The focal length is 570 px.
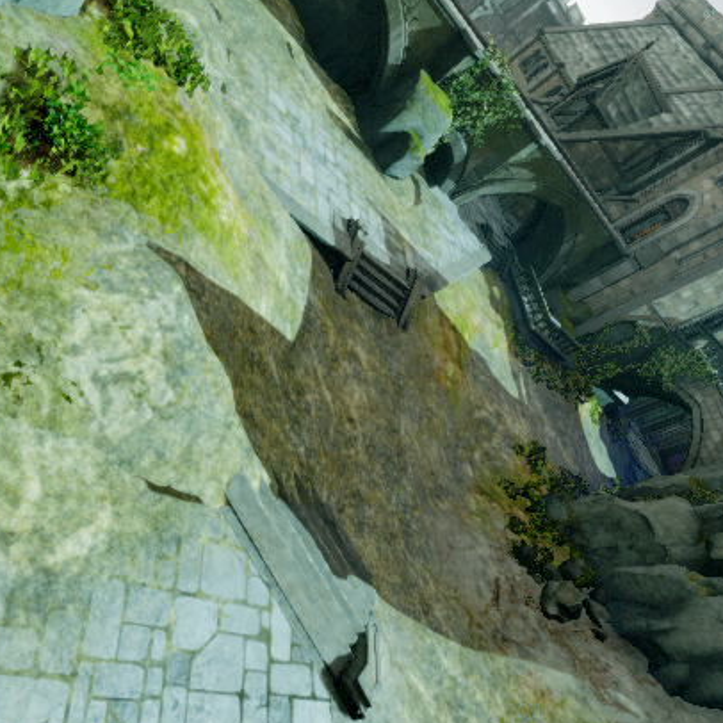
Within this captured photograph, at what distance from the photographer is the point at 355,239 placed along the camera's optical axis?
17.4 metres

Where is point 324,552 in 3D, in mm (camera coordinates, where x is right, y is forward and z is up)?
(-740, 11006, -3708)

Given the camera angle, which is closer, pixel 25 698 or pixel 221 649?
pixel 25 698

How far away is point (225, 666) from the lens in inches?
308

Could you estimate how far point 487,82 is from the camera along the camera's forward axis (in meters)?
23.0

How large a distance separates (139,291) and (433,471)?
38.3 feet

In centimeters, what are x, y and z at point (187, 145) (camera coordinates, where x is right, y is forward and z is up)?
(-347, 1106, 429)

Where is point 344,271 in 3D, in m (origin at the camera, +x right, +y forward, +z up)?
(-0.56, 17.21, 2.71)

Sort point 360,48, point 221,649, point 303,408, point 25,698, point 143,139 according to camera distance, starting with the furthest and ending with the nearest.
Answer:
point 360,48 > point 303,408 > point 143,139 > point 221,649 > point 25,698

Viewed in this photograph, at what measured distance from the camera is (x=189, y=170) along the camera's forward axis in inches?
426

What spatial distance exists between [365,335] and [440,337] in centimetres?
535

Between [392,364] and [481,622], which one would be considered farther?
[392,364]

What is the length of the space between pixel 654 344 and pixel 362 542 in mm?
26068

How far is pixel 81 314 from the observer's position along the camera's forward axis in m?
7.90

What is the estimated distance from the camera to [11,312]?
23.5ft

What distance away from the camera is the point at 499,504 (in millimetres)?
19555

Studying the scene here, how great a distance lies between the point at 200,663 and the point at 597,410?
108 ft

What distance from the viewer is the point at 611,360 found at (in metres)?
33.2

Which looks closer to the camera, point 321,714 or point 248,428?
point 321,714

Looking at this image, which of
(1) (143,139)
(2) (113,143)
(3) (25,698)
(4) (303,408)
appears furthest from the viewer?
(4) (303,408)

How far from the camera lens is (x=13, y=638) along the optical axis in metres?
5.97

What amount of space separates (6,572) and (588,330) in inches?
1233

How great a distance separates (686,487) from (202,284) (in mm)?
23797
